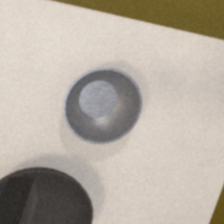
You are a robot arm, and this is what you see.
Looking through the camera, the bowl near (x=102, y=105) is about 35 centimeters away.
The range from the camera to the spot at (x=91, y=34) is 32 centimeters.
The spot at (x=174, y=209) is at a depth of 45 centimeters.
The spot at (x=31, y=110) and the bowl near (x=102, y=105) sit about 9 centimeters from each other.
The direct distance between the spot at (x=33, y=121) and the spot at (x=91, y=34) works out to 12 centimeters.
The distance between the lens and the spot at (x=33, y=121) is 34 centimeters.
